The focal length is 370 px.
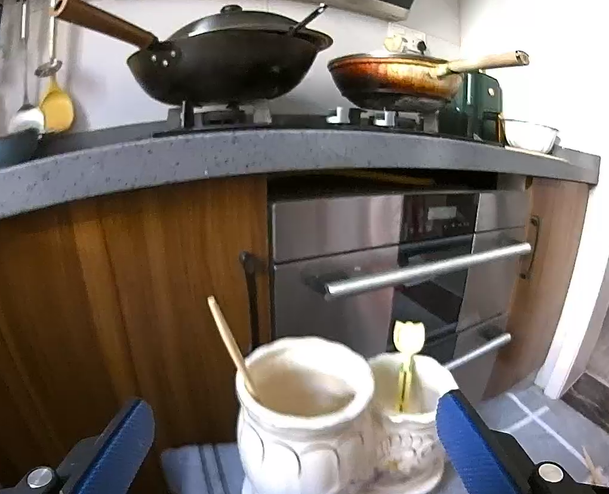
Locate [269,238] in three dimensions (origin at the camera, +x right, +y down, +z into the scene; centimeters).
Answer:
(-4.1, -1.1, 43.6)

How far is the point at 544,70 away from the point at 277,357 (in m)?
1.26

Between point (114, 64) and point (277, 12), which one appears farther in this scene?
point (277, 12)

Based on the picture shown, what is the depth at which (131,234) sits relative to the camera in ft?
1.15

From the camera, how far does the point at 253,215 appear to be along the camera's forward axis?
1.354ft

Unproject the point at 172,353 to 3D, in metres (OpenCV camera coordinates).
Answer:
(-0.160, 0.125, 0.409)

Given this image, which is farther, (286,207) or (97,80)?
(97,80)

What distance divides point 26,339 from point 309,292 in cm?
35.9

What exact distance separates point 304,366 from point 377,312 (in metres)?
0.33

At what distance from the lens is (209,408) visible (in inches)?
17.97

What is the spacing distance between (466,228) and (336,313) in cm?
28.7

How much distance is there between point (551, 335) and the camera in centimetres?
101.3

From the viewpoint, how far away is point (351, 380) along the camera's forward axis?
0.737 ft

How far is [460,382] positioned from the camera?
0.75 meters

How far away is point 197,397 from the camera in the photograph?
443 mm

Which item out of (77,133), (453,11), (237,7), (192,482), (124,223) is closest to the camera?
(192,482)

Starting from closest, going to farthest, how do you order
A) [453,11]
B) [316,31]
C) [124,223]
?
[124,223] → [316,31] → [453,11]

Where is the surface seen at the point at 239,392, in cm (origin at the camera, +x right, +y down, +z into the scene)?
(-3.8, 8.4, 19.9)

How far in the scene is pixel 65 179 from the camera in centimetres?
27.9

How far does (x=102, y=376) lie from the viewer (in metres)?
0.37

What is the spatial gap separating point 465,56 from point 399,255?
3.676 feet

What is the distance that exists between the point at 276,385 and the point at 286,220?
23.6cm

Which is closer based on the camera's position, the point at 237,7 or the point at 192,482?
the point at 192,482
